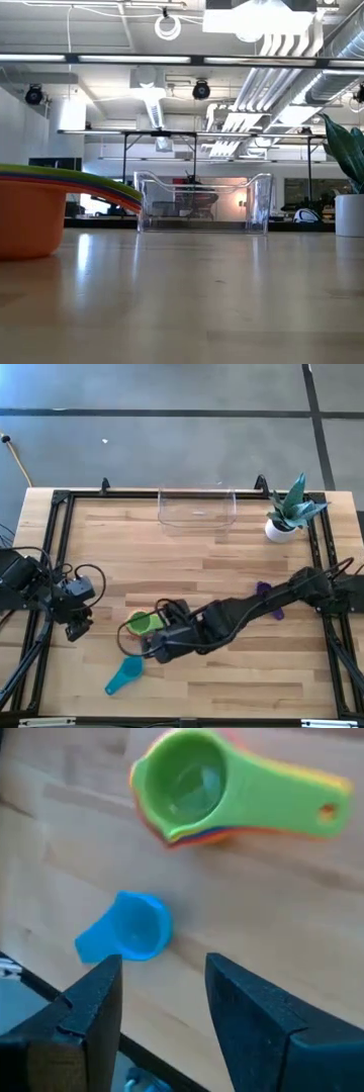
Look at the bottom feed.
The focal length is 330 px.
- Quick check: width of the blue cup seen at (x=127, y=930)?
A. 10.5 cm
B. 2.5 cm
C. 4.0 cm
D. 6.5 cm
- D. 6.5 cm
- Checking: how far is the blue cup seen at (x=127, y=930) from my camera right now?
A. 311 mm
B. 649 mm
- A. 311 mm
